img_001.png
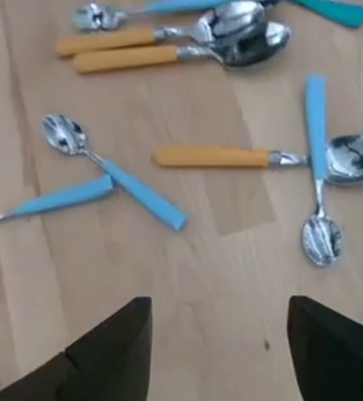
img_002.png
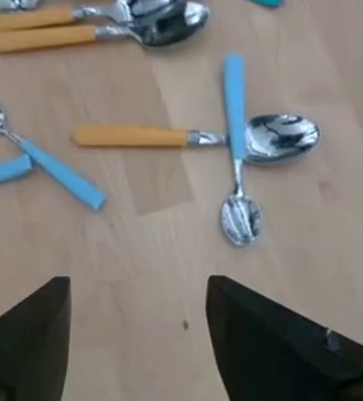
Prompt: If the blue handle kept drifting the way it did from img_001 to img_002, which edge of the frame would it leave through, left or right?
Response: left

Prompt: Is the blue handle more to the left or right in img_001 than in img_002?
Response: right

